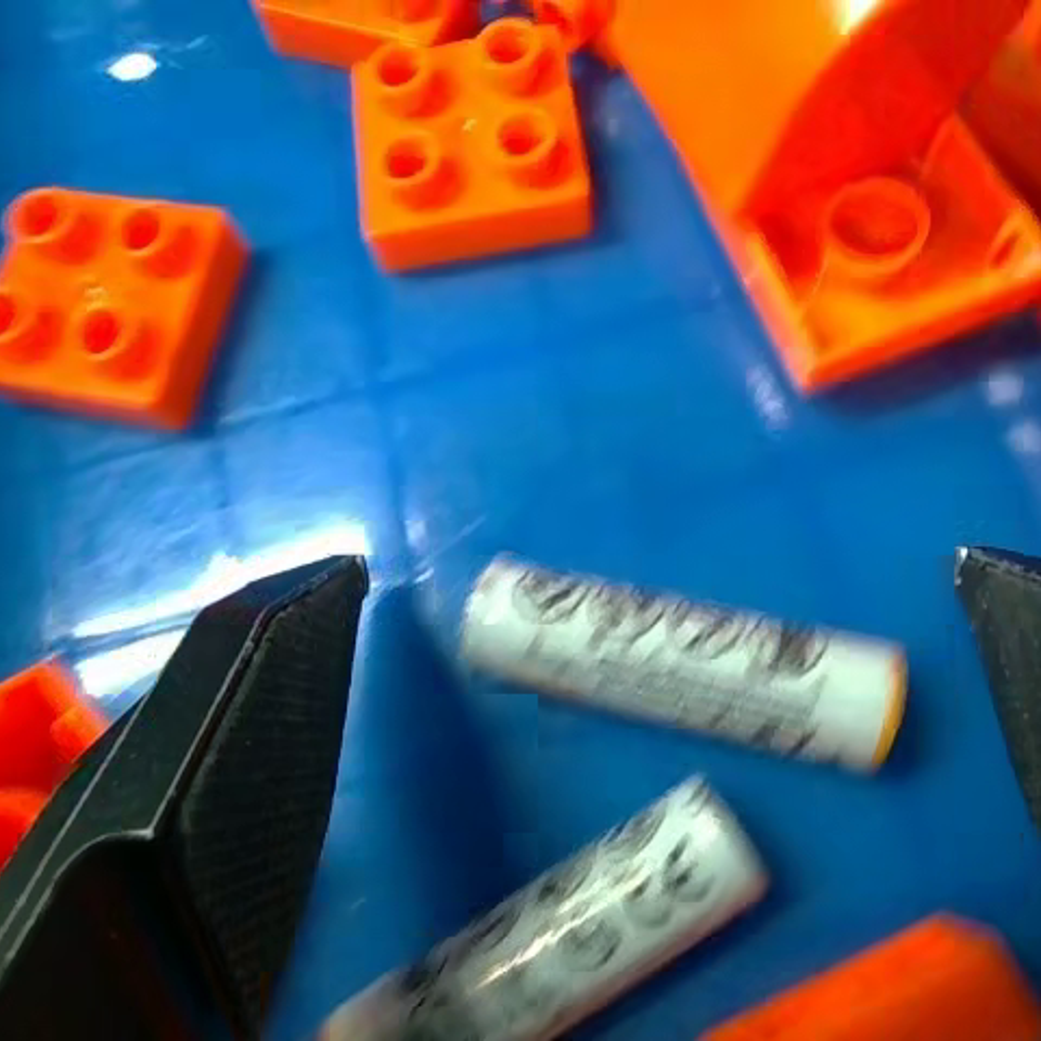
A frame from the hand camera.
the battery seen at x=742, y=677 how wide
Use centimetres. 1.4 cm
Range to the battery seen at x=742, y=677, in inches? 3.8 in
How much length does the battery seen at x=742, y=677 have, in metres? 0.050 m
